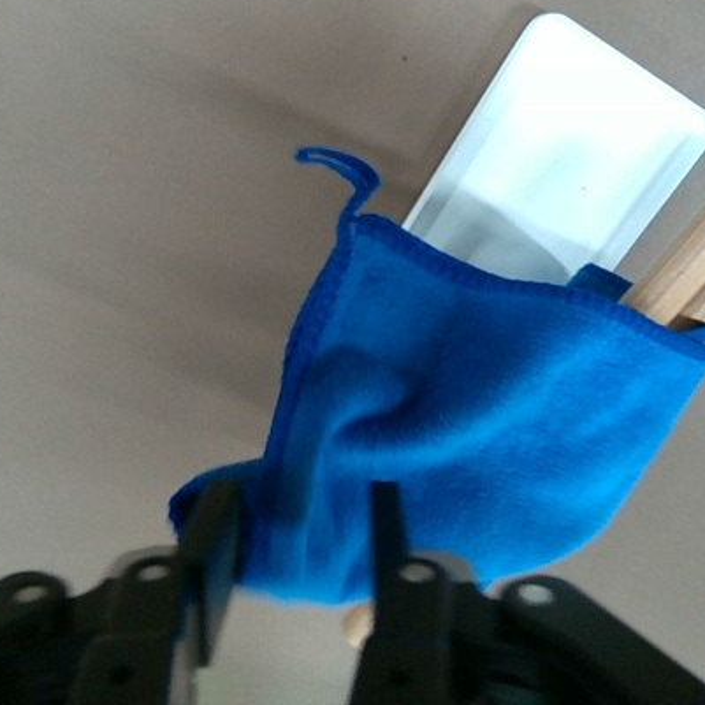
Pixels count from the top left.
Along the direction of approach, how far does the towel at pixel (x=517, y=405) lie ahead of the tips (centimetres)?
1.6 cm.
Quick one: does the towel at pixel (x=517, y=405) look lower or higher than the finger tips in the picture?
Higher.
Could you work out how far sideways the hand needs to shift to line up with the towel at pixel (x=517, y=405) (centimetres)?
5.5 cm right.
